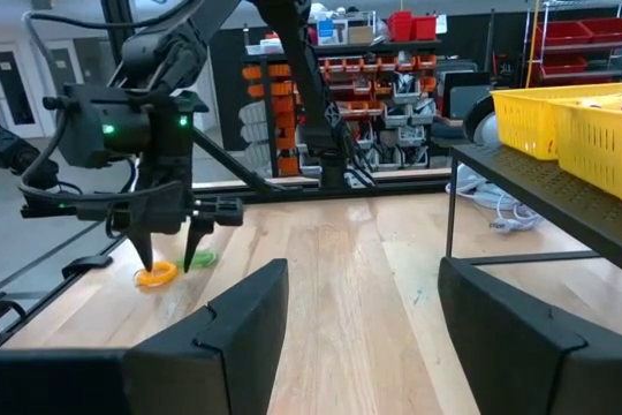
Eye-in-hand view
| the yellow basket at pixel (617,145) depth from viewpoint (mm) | 229 |
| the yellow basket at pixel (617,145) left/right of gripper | right |
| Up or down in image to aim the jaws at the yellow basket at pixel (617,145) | up |
